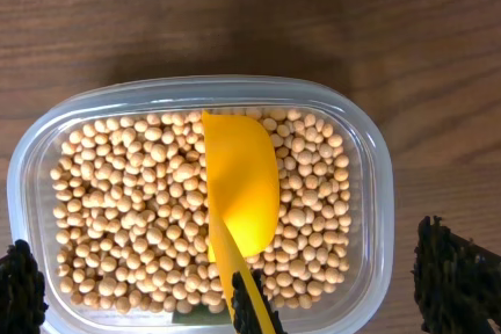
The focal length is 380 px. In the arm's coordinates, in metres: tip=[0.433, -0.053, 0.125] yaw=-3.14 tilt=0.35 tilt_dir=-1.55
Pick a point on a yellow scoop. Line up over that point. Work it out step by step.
Yellow scoop: pixel (240, 155)
Where the gripper would land: (216, 223)
Gap right in the image ≈ 0.009 m
Gap up in the image ≈ 0.023 m
Image right, in the arm's axes = (cos(yaw), sin(yaw)) = (cos(-3.14), sin(-3.14)) = (-1.000, -0.002)
Image up, in the arm's axes = (-sin(yaw), cos(yaw)) = (0.002, -1.000)
Move = gap right × image right + gap up × image up = 0.009 × (-1.000, -0.002) + 0.023 × (0.002, -1.000) = (-0.009, -0.023) m
New position = tip + move = (0.433, -0.053) + (-0.009, -0.023) = (0.424, -0.076) m
Distance to move = √((-0.009)² + (-0.023)²) = 0.025 m
Lined up to begin with (within 0.02 m)? 0.025 ≥ 0.02, so no
